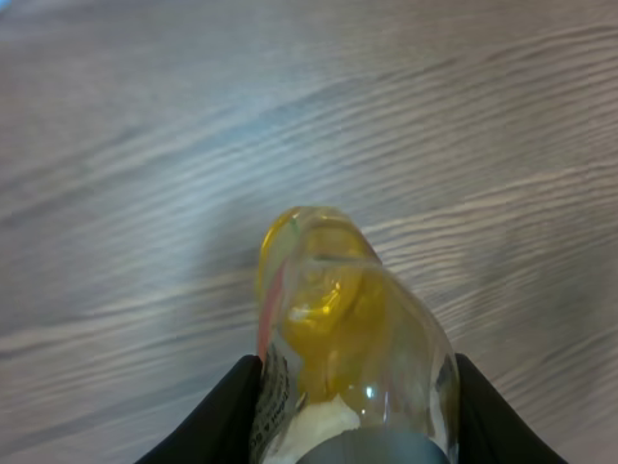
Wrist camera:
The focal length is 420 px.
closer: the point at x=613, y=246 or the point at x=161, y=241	The point at x=161, y=241.
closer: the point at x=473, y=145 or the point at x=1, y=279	The point at x=1, y=279.
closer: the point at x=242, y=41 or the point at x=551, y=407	The point at x=242, y=41.
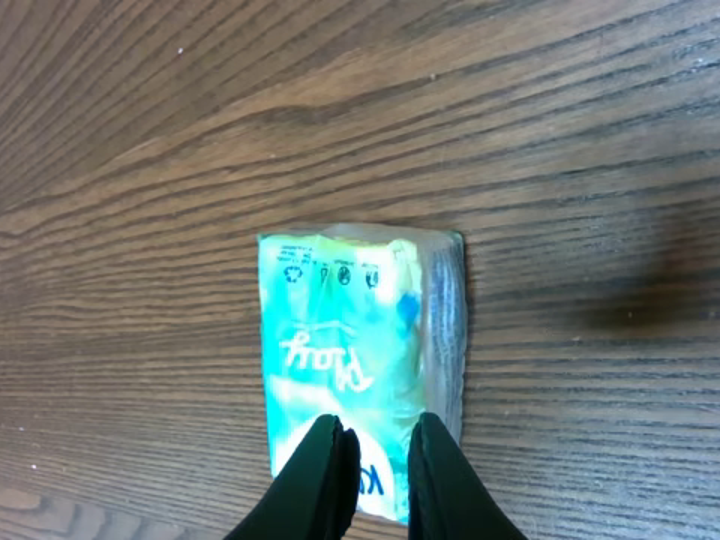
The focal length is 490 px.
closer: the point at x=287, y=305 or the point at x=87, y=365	The point at x=287, y=305.
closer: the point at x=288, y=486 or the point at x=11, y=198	The point at x=288, y=486.
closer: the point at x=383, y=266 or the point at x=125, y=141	The point at x=383, y=266.
